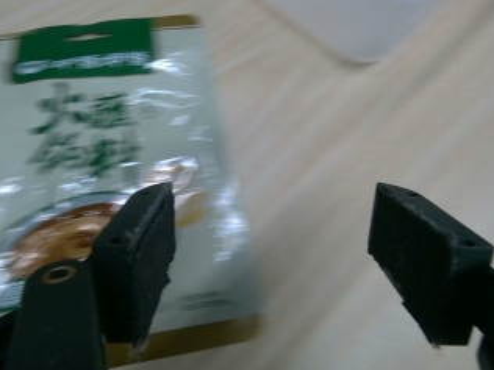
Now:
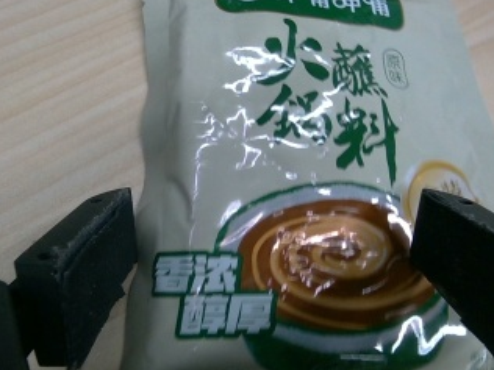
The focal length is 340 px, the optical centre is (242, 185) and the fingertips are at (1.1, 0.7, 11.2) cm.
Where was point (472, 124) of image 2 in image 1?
[207, 134]
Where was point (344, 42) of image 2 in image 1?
[108, 92]
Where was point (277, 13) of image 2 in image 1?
[54, 79]
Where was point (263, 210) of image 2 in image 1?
[24, 223]
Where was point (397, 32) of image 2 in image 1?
[154, 75]
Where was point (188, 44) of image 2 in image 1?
out of view
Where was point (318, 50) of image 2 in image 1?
[83, 101]
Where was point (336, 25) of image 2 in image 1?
[103, 80]
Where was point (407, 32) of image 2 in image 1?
[162, 74]
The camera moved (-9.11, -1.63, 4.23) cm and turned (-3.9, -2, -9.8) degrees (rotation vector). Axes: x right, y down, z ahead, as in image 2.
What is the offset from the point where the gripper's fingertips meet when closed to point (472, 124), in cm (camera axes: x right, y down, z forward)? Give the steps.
In image 1: (207, 134)
Lens distortion: small
Corrected for the turn = (207, 134) rotated by (3.9, 2, 9.8) degrees = (230, 106)
Disparity in x = 230 − 472 = -242 px
Pixels from centre = 230 − 242 = -12 px
Depth = (focal length × move right − pixels from centre × move ahead) / disparity = (340 × (-9.11) − (-12) × 4.23) / (-242) = (-3097.4 − (-50.76)) / (-242) = -3046.64 / (-242) = 12.6 cm
Right of the camera ≈ 8.7 cm
Down from the camera ≈ -2.3 cm
Offset = (right, down, depth) − fingertips = (8.7, -2.3, 12.6) − (1.1, 0.7, 11.2) = (7.6, -3.0, 1.4) cm
Would closing now pinch that exact spot? no
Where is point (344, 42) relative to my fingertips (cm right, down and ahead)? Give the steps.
In image 1: (108, 92)
Lens distortion: small
Corrected for the turn = (108, 92) rotated by (3.9, 2, 9.8) degrees = (138, 47)
Disparity in x = 138 − 344 = -206 px
Pixels from centre = 138 − 242 = -104 px
Depth = (focal length × move right − pixels from centre × move ahead) / disparity = (340 × (-9.11) − (-104) × 4.23) / (-206) = (-3097.4 − (-439.92)) / (-206) = -2657.48 / (-206) = 12.9 cm
Right of the camera = (x − centre x) × depth / focal length = (344 − 242) × 12.9 / 340 = 3.9 cm
Down from the camera = (y − centre y) × depth / focal length = (42 − 185) × 12.9 / 340 = -5.4 cm
Offset = (right, down, depth) − fingertips = (3.9, -5.4, 12.9) − (1.1, 0.7, 11.2) = (2.8, -6.1, 1.7) cm
Would closing now pinch that exact spot? no
